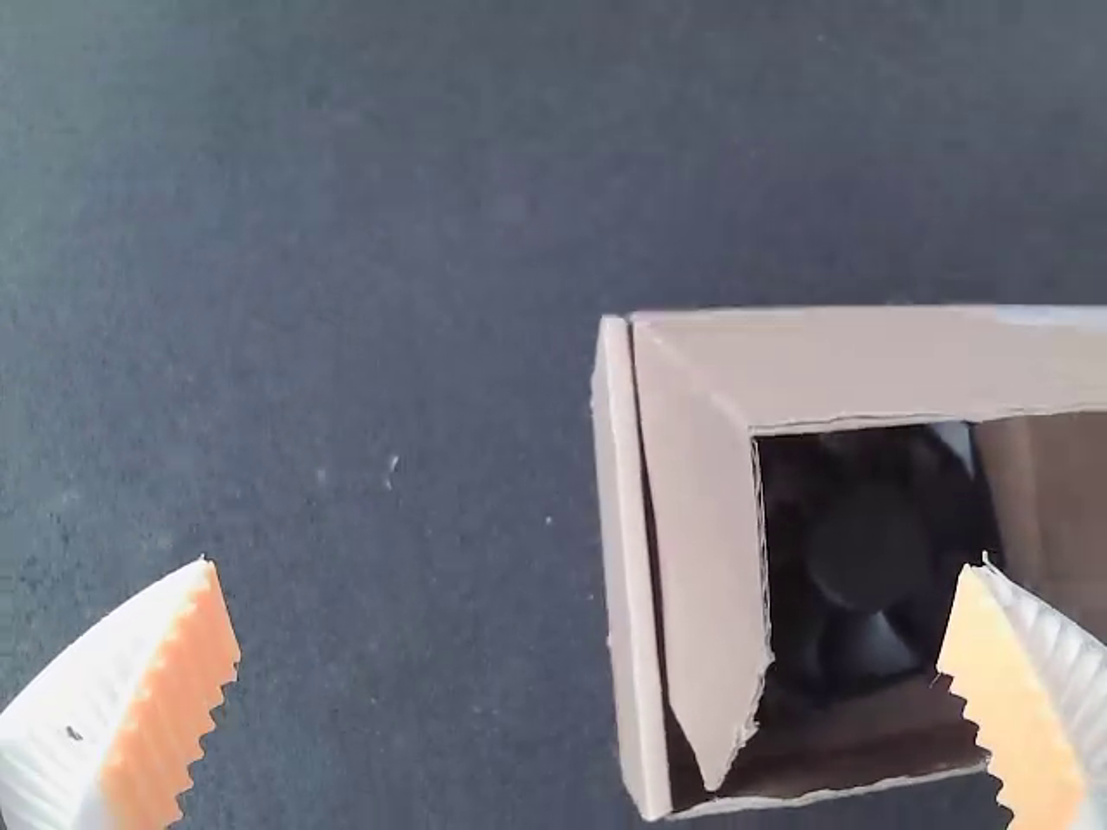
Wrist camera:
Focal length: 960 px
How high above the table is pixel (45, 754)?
23.0 cm
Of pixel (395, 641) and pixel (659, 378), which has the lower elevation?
Pixel (395, 641)
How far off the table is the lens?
32.2 cm
